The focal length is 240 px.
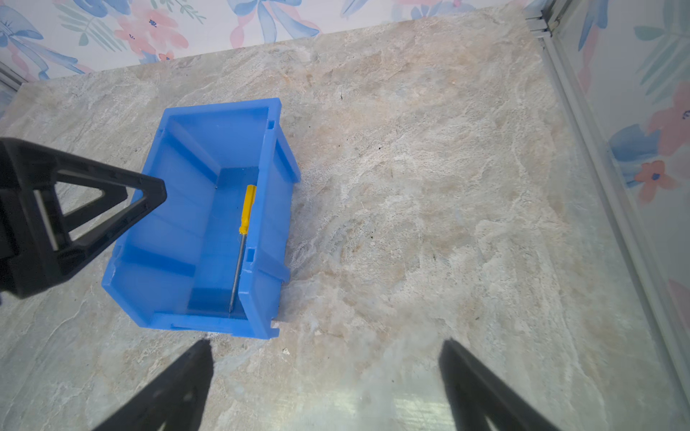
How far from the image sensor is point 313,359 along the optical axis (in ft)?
0.91

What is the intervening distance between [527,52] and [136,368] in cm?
70.2

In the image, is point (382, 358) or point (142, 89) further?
point (142, 89)

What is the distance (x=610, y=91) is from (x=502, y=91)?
15.0cm

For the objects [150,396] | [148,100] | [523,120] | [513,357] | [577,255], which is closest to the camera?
[150,396]

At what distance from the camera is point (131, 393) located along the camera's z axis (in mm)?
298

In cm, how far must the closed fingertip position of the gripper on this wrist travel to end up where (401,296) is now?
21.5

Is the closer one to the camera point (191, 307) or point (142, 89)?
point (191, 307)

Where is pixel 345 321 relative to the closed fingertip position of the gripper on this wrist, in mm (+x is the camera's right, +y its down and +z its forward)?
(21, 70, 192)

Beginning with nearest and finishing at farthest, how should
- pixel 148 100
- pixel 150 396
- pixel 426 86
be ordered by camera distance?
pixel 150 396
pixel 426 86
pixel 148 100

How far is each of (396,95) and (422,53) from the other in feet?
0.32

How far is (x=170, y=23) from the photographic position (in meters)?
0.48

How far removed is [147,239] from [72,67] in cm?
60.3

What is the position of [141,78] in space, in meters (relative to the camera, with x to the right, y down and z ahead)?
(-0.406, -0.275, 0.523)

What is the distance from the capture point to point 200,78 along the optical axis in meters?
0.49

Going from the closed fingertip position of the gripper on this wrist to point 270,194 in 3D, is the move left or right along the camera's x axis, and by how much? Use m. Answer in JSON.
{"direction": "left", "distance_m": 0.064}

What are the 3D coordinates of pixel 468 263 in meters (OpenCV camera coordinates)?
(0.166, 0.055, 0.287)

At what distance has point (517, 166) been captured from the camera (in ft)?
1.04

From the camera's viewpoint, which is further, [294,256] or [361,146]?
[361,146]

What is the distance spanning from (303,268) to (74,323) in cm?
34.1

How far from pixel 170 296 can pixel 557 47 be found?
71.4cm

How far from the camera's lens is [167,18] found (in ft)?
1.55

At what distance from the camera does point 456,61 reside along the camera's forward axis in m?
0.40

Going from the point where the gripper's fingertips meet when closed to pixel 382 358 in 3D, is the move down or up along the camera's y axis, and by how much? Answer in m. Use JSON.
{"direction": "down", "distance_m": 0.100}

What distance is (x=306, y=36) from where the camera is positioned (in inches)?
19.34

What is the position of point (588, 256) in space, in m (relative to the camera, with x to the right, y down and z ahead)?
(0.290, 0.045, 0.270)

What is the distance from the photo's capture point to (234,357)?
293mm
